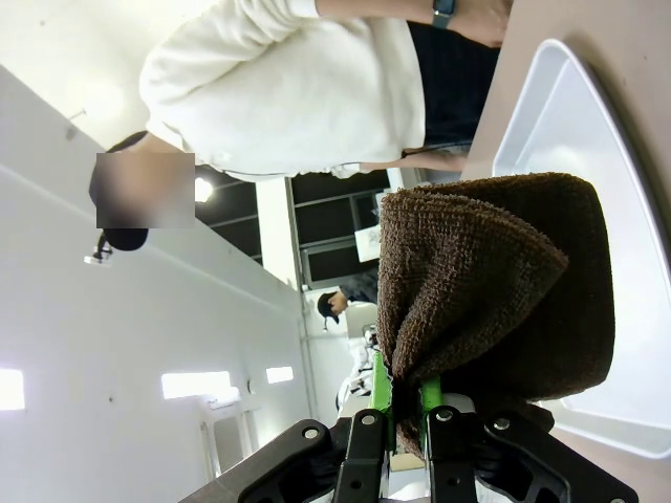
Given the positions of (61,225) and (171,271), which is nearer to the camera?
(61,225)

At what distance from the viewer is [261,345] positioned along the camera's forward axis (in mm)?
4215

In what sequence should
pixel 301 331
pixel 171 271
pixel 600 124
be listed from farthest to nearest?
pixel 301 331 → pixel 171 271 → pixel 600 124

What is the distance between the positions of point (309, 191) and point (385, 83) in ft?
17.544

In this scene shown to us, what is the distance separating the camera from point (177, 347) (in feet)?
8.449

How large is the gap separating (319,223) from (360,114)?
17.076 feet

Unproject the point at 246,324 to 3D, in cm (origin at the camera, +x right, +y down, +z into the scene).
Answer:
(-86.9, 64.2, 391.9)

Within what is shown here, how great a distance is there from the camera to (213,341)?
10.311 feet

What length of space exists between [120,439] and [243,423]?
163.9 centimetres

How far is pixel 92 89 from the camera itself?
2.716 meters

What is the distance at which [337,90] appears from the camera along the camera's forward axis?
62.9cm

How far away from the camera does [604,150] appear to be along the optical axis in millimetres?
251

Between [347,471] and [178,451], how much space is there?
2664mm

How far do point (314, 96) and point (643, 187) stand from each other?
0.557 meters

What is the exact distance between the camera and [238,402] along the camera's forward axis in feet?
10.807

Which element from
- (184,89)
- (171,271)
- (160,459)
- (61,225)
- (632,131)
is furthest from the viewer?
(171,271)

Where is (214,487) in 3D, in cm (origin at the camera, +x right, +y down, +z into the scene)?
(-2.6, 5.1, 7.5)

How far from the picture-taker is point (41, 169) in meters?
1.542

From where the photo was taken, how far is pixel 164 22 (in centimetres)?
245.1

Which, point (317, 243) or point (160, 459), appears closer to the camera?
point (160, 459)

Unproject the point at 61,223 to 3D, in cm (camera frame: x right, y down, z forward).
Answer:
(-141.5, -20.8, 166.8)

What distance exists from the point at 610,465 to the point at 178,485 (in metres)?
2.560

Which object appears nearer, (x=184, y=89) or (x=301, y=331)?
(x=184, y=89)
